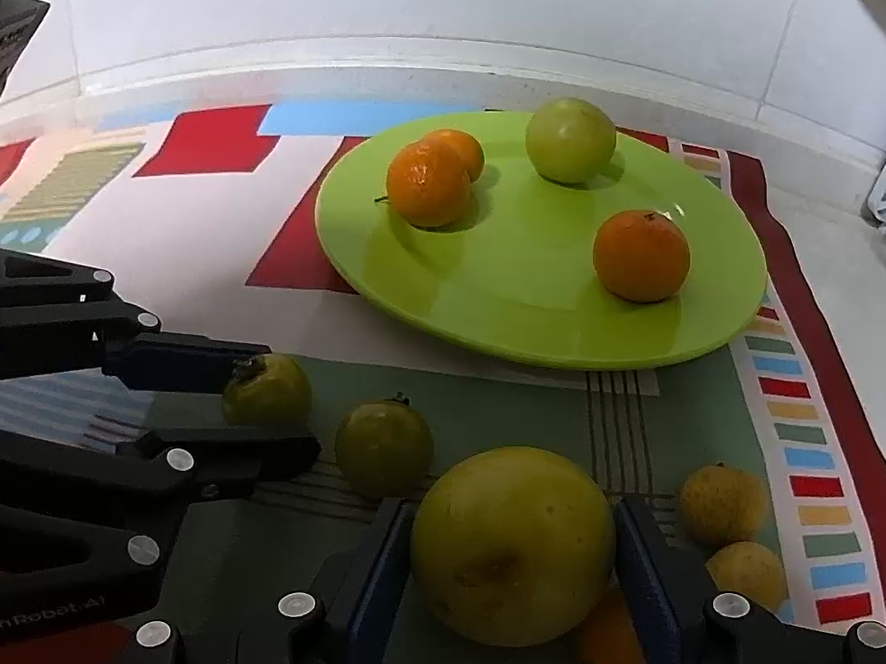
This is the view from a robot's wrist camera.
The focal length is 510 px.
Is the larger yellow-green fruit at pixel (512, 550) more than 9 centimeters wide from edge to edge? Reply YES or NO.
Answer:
NO
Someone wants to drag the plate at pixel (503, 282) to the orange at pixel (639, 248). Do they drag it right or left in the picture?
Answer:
Right
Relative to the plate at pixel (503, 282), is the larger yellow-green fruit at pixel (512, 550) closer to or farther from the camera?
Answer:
Closer
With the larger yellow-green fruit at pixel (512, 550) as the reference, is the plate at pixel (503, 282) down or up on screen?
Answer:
Up
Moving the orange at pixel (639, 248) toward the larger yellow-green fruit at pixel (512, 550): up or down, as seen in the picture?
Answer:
Down
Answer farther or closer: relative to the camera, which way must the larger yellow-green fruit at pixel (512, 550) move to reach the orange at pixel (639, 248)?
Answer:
Farther
